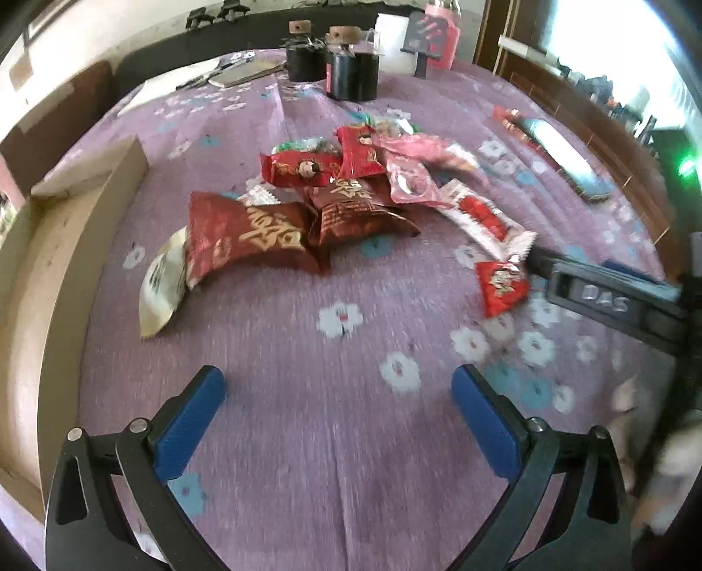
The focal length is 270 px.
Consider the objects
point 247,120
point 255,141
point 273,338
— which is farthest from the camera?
point 247,120

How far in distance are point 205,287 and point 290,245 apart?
2.18 inches

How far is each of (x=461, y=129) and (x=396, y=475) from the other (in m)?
0.30

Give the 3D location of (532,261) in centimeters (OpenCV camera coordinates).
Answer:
(12.1, -1.7, 13.5)

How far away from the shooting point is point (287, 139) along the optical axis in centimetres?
20.5

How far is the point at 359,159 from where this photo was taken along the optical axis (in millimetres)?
169

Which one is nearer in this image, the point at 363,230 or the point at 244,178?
the point at 363,230

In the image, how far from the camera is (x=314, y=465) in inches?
3.89

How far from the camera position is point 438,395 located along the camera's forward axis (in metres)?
0.12

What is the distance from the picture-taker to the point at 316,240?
0.448 feet

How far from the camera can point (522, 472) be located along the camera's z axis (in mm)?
45

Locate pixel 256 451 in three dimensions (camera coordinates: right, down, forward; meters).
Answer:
(-0.036, 0.072, 0.100)

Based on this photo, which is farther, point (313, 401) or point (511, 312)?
point (511, 312)

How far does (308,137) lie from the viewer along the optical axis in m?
0.21

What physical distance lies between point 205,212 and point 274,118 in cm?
15.9

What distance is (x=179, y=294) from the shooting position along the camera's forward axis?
0.13m

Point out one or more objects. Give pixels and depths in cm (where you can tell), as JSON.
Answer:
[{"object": "white-and-red packet", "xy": [482, 217], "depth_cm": 15.5}, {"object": "cream packet", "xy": [162, 280], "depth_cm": 12.6}, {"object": "shallow cardboard box", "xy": [48, 272]}, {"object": "purple flowered tablecloth", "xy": [333, 246]}]

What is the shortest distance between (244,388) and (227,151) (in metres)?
0.19
